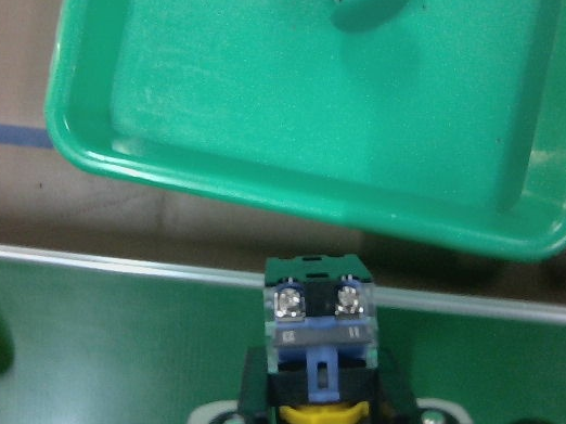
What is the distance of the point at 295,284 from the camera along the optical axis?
0.144 m

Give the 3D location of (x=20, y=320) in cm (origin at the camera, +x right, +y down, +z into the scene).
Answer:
(-9.8, 4.0, 18.8)

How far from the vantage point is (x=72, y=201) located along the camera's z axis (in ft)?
0.836

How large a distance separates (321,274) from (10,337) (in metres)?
0.123

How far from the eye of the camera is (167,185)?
22.8 centimetres

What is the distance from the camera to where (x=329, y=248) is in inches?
9.98

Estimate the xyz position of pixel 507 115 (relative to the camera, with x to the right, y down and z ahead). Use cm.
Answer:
(11.1, -4.7, 24.7)

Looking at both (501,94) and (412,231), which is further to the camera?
(501,94)

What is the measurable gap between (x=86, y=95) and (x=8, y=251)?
8.5 cm

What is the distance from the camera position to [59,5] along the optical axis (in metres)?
0.250

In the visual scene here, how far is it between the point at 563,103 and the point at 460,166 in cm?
5.4

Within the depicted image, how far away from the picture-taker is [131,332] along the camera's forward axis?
0.614 ft

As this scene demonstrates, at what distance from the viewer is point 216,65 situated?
24.9 centimetres

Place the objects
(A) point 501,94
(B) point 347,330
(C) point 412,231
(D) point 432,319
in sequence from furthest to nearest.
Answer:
(A) point 501,94 → (C) point 412,231 → (D) point 432,319 → (B) point 347,330

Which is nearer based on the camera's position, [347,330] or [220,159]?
[347,330]

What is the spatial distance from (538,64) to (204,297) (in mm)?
195

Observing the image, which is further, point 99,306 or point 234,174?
point 234,174

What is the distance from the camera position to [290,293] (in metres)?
0.142

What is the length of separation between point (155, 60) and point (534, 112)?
18.8cm

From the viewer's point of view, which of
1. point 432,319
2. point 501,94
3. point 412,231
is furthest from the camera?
point 501,94

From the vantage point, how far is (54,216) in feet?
0.838

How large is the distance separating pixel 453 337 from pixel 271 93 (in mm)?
140

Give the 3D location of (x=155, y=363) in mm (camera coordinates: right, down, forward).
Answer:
(-47, 56, 188)
